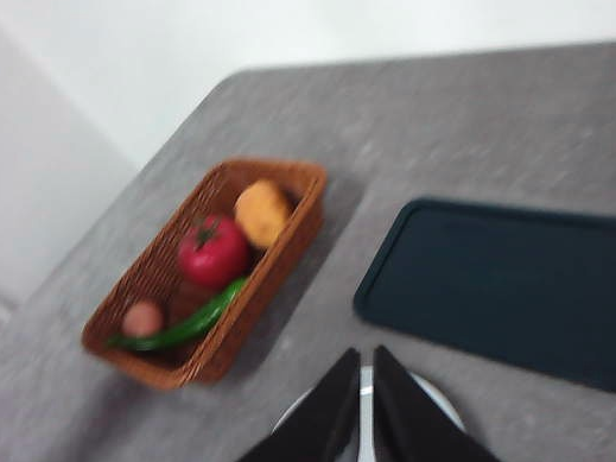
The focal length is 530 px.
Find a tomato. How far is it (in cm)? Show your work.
Location: (214, 250)
Edge pixels: (184, 272), (242, 234)
Size in pixels = √((242 - 184)² + (272 - 234)²) = 69 px
True size ≈ 7.8 cm
Depth = focal length · true size / size in pixels = 530 · 7.8 / 69 = 59.9 cm
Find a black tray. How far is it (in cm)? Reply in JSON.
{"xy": [557, 293], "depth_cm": 46.4}
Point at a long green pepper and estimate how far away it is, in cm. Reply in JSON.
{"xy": [205, 317], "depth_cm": 57.0}
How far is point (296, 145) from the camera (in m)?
0.787
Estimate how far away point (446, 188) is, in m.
0.606
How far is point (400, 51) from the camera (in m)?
0.825
